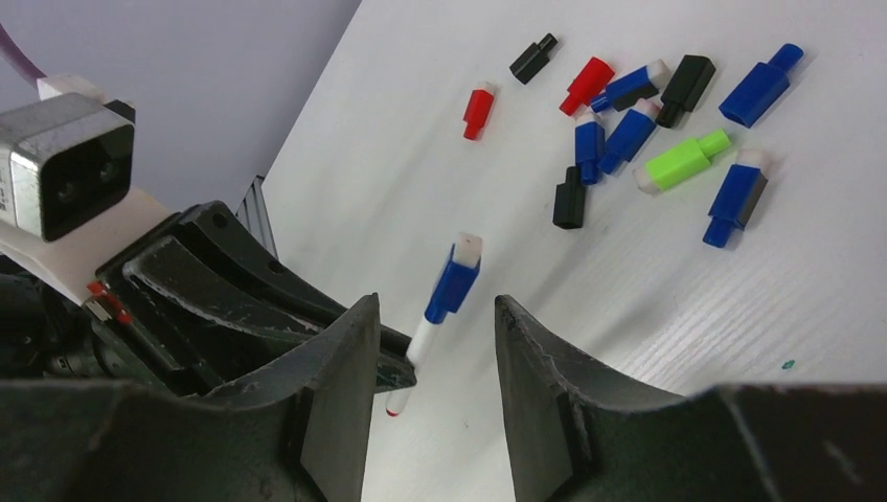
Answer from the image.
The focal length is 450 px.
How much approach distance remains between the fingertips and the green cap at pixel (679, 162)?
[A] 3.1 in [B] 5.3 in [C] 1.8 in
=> [A] 3.1 in
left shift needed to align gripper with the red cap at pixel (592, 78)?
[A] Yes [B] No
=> [B] No
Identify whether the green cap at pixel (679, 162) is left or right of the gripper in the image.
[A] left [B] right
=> [B] right
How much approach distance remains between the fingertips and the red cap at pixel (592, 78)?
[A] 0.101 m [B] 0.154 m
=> [B] 0.154 m
